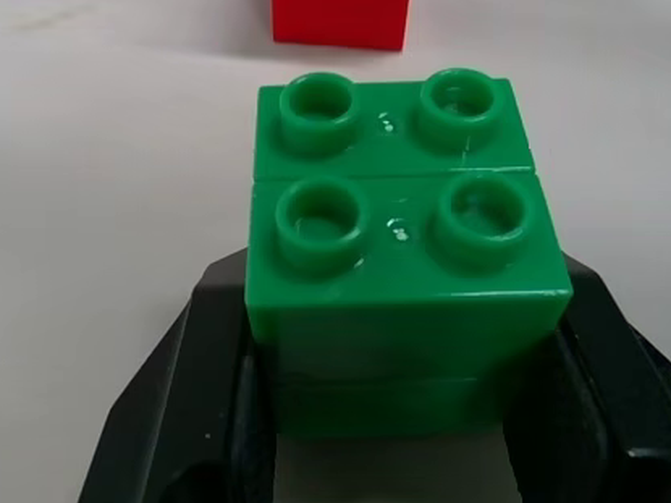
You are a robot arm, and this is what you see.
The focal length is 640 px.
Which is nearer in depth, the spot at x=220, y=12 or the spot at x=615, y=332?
The spot at x=615, y=332.
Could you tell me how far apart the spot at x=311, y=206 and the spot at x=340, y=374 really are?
20 millimetres.
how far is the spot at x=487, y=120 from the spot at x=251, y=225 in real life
31 millimetres.
